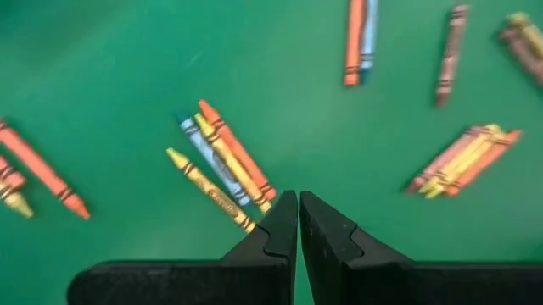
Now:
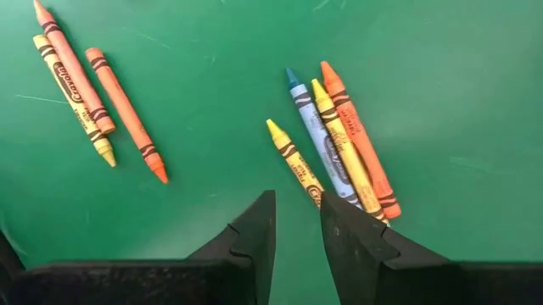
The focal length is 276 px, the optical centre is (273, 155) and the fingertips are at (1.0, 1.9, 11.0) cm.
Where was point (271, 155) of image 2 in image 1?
[176, 175]
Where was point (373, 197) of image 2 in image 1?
[255, 188]
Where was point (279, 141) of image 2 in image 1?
[180, 162]
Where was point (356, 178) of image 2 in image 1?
[240, 177]
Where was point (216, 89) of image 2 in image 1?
[120, 133]
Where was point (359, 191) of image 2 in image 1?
[244, 185]
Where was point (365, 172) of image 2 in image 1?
[245, 171]
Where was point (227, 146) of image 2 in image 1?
[138, 175]
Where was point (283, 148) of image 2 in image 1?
[184, 166]
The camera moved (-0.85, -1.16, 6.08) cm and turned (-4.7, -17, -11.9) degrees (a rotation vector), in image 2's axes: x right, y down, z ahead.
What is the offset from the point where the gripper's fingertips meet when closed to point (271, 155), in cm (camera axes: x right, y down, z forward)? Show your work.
Match in image 1: (176, 175)
Lens distortion: small
With the camera's turn undone = (176, 175) rotated by (4.7, 17, 11.9) degrees = (262, 141)
Parallax in y = 141 - 155 = -14 px
Pixels from centre = 141 - 155 = -14 px
Depth = (focal length * move down - pixels from centre * move ahead) / parallax = (276 * (-1.16) - (-14) * 6.08) / (-14) = (-320.16 - (-85.12)) / (-14) = -235.04 / (-14) = 16.8 cm
Right of the camera = (x - centre x) * depth / focal length = (271 - 273) * 16.8 / 276 = -0.1 cm
Down from the camera = (y - centre y) * depth / focal length = (155 - 155) * 16.8 / 276 = 0.0 cm
From the fingertips = (right, down, depth) - fingertips = (-0.1, 0.0, 16.8) - (1.0, 1.9, 11.0) = (-1.1, -1.9, 5.8) cm
Between the fingers? no
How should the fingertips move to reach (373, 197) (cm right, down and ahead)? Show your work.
Match in image 1: (255, 188)
Lens distortion: small
With the camera's turn undone = (255, 188) rotated by (4.7, 17, 11.9) degrees = (333, 170)
Parallax in x = 333 - 373 = -40 px
Pixels from centre = 333 - 273 = 60 px
Depth = (focal length * move right - pixels from centre * move ahead) / parallax = (276 * (-0.85) - 60 * 6.08) / (-40) = (-234.6 - 364.8) / (-40) = -599.4 / (-40) = 15.0 cm
Right of the camera = (x - centre x) * depth / focal length = (373 - 273) * 15.0 / 276 = 5.4 cm
Down from the camera = (y - centre y) * depth / focal length = (197 - 155) * 15.0 / 276 = 2.3 cm
From the fingertips = (right, down, depth) - fingertips = (5.4, 2.3, 15.0) - (1.0, 1.9, 11.0) = (4.4, 0.4, 4.0) cm
Between the fingers? no
